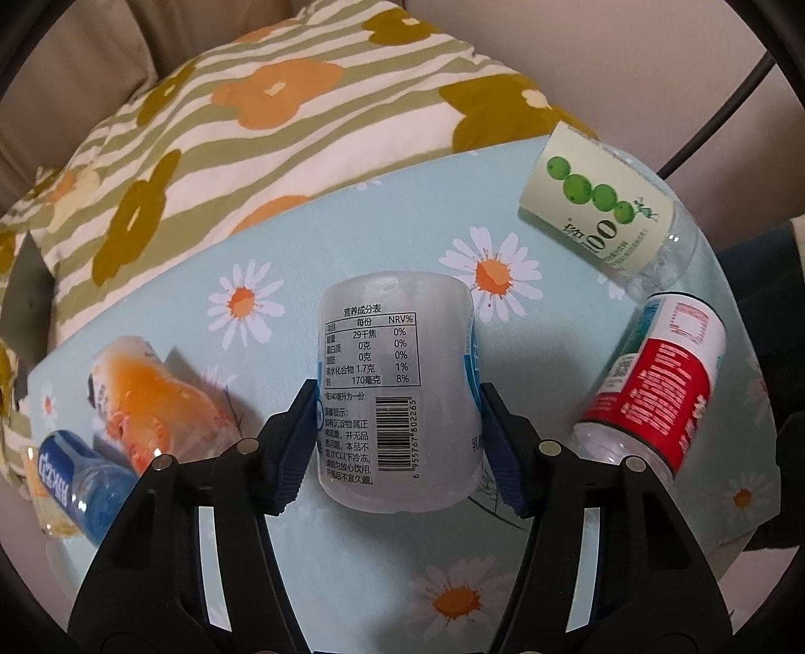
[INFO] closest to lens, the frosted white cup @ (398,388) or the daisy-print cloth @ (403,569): frosted white cup
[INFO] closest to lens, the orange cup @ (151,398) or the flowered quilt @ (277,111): orange cup
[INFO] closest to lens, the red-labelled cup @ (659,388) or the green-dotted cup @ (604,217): red-labelled cup
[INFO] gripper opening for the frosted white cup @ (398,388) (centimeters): 4.9
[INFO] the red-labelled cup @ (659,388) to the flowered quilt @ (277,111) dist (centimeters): 67.4
